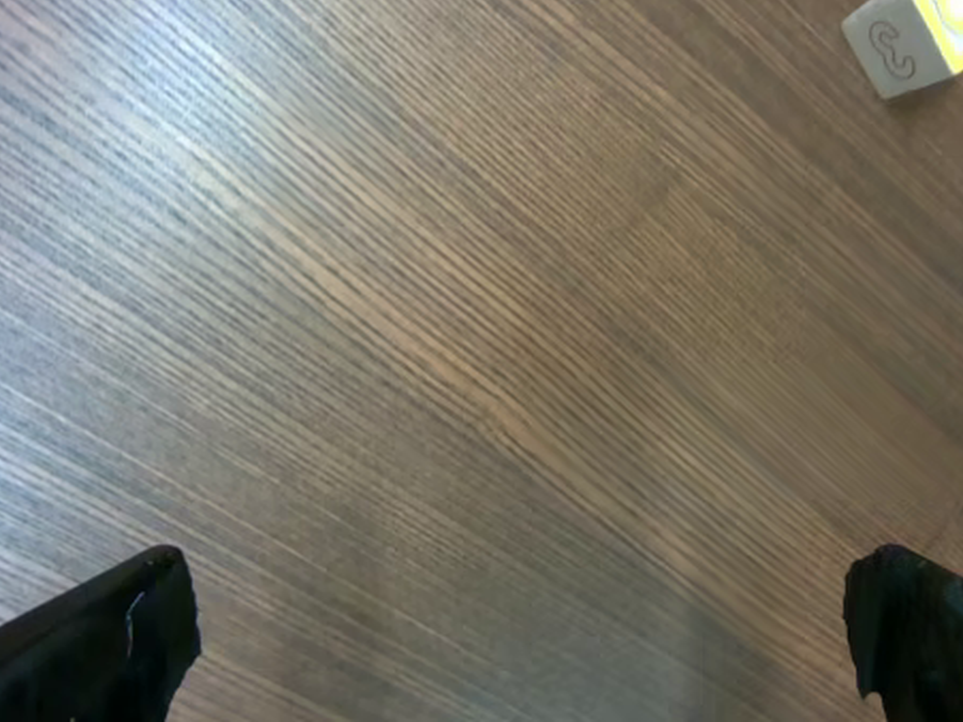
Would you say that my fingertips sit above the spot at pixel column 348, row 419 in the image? nope
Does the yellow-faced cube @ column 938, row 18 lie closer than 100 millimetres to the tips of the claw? nope
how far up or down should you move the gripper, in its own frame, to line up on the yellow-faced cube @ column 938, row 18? 68 millimetres up
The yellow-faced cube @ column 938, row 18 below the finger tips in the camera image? nope
